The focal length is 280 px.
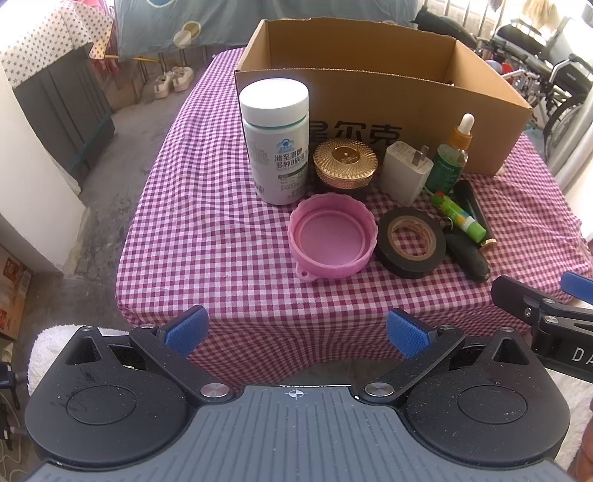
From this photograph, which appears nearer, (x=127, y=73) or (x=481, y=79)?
(x=481, y=79)

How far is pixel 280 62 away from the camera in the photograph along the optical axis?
0.348 m

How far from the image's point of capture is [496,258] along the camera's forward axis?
0.217 metres

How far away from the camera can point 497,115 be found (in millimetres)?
196

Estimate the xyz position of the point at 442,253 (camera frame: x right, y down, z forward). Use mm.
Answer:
(119, 7, 206)

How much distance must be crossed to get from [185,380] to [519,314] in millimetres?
150

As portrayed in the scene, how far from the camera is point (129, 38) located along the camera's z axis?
1.040 metres

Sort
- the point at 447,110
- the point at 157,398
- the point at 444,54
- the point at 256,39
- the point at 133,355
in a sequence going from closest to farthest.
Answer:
the point at 157,398, the point at 133,355, the point at 447,110, the point at 256,39, the point at 444,54

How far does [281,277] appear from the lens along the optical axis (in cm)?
21.3

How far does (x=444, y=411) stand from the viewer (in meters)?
0.048

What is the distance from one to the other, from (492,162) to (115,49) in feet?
6.127

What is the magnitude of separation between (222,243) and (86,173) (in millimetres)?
1091

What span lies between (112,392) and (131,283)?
18.6 centimetres

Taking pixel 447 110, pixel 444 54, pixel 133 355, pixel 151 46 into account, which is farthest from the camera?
pixel 151 46

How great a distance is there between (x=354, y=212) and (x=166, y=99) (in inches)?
57.38

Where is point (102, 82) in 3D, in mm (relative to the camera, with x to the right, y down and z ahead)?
(-1199, -996, 1168)

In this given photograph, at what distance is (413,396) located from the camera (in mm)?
56

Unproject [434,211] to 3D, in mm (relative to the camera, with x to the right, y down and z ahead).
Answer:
(133, -31, 244)

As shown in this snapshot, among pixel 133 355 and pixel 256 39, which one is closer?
pixel 133 355

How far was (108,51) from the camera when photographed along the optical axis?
106.1 centimetres

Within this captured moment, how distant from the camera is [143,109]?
3.887 ft

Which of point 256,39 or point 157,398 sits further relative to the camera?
point 256,39

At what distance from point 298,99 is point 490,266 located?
217 mm
